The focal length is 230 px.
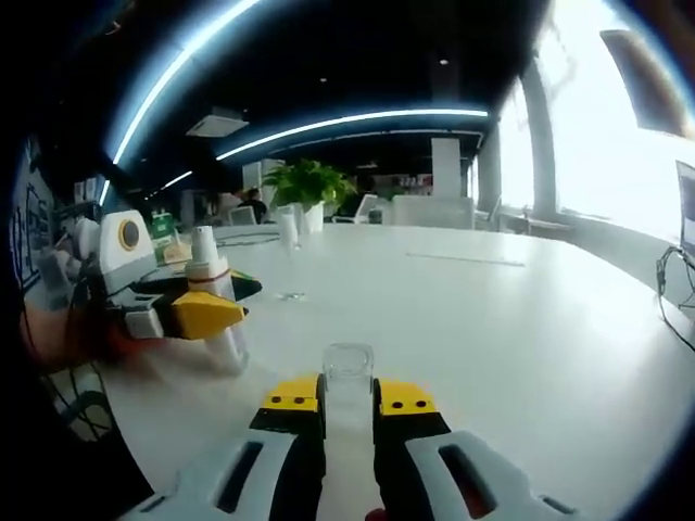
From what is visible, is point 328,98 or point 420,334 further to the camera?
point 328,98

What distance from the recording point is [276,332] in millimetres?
221

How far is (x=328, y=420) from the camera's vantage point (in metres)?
0.121

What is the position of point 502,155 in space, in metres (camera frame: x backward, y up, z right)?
(-2.919, 1.847, 2.386)

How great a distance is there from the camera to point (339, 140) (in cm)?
460.2

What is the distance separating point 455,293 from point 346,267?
21.4cm

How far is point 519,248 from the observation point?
60.5 cm

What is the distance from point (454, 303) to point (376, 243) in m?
0.415

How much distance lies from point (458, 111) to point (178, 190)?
6.124 meters

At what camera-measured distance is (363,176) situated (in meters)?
5.118

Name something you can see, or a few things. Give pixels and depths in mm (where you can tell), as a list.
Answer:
- white table (521, 326): 204 mm
- clear cover (348, 375)

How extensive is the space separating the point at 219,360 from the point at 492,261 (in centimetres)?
52.9

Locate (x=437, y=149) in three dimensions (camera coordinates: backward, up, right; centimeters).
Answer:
(-441.1, 262.8, 176.4)

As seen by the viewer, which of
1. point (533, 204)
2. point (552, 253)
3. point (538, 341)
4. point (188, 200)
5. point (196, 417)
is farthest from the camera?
point (188, 200)

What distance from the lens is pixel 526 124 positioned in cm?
183.3

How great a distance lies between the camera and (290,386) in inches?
3.30

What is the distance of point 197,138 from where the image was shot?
3.204m

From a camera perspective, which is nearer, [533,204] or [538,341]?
[538,341]
